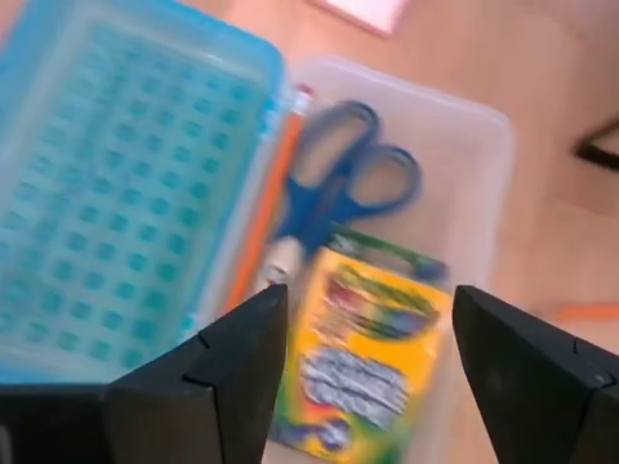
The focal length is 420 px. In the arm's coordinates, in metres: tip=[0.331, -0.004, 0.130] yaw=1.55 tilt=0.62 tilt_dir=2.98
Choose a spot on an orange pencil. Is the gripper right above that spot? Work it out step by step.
Orange pencil: at (261, 212)
Spot straight below the gripper: (334, 328)
Error right in the picture ≈ -0.039 m
Error up in the picture ≈ 0.066 m
Picture right, in the arm's axes = (cos(yaw), sin(yaw)) = (cos(1.55), sin(1.55)) = (0.021, 1.000)
Picture up, in the arm's axes = (-sin(yaw), cos(yaw)) = (-1.000, 0.021)
Move = error right × picture right + error up × picture up = -0.039 × (0.021, 1.000) + 0.066 × (-1.000, 0.021) = (-0.067, -0.038) m
Goal = tip + move = (0.331, -0.004) + (-0.067, -0.038) = (0.264, -0.042) m
Distance to move = √((-0.067)² + (-0.038)²) = 0.077 m
Lined up (within 0.02 m)? 0.077 ≥ 0.02, so no
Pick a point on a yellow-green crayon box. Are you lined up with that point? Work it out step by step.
Yellow-green crayon box: at (360, 355)
Spot straight below the gripper: (334, 328)
Error right in the picture ≈ 0.013 m
Error up in the picture ≈ -0.013 m
Picture right, in the arm's axes = (cos(yaw), sin(yaw)) = (cos(1.55), sin(1.55)) = (0.021, 1.000)
Picture up, in the arm's axes = (-sin(yaw), cos(yaw)) = (-1.000, 0.021)
Move = error right × picture right + error up × picture up = 0.013 × (0.021, 1.000) + (-0.013) × (-1.000, 0.021) = (0.013, 0.013) m
Goal = tip + move = (0.331, -0.004) + (0.013, 0.013) = (0.344, 0.009) m
Distance to move = √(0.013² + 0.013²) = 0.018 m
Lined up (within 0.02 m)? 0.018 < 0.02, so yes
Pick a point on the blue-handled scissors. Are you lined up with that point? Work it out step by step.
Blue-handled scissors: at (348, 174)
Spot straight below the gripper: (334, 328)
Error right in the picture ≈ 0.011 m
Error up in the picture ≈ 0.091 m
Picture right, in the arm's axes = (cos(yaw), sin(yaw)) = (cos(1.55), sin(1.55)) = (0.021, 1.000)
Picture up, in the arm's axes = (-sin(yaw), cos(yaw)) = (-1.000, 0.021)
Move = error right × picture right + error up × picture up = 0.011 × (0.021, 1.000) + 0.091 × (-1.000, 0.021) = (-0.091, 0.013) m
Goal = tip + move = (0.331, -0.004) + (-0.091, 0.013) = (0.240, 0.009) m
Distance to move = √((-0.091)² + 0.013²) = 0.092 m
Lined up (within 0.02 m)? 0.092 ≥ 0.02, so no
